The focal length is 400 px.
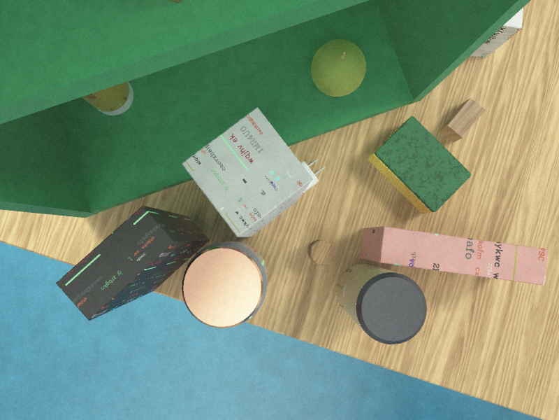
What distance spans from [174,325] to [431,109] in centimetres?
100.9

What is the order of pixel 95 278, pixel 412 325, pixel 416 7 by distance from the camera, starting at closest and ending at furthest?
pixel 95 278 → pixel 412 325 → pixel 416 7

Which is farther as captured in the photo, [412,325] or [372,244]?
[372,244]

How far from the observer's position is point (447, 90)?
1.657ft

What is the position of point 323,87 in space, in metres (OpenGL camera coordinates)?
(0.050, 0.138, -0.450)

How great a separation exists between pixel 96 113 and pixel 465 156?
1.498 feet

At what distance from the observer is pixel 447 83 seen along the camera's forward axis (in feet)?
1.659

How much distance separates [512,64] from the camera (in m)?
0.509

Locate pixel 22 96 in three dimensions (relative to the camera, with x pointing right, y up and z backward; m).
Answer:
(-0.119, 0.053, -0.184)

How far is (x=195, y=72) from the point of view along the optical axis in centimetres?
48.4

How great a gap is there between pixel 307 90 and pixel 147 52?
0.321m

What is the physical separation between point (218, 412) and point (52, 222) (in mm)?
944

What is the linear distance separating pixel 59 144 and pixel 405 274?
0.434m

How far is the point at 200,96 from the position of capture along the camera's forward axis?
48.2 cm

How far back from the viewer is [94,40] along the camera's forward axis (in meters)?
0.187

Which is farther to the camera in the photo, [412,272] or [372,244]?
[412,272]

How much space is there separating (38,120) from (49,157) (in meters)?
0.042

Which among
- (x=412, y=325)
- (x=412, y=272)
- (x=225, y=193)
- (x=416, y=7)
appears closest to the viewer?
(x=225, y=193)

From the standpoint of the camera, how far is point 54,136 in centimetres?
44.6

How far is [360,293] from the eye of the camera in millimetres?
368

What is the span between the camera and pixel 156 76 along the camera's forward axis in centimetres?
48.3

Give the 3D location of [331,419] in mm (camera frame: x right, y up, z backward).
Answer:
(159, -640, -1213)

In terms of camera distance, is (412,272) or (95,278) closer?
(95,278)
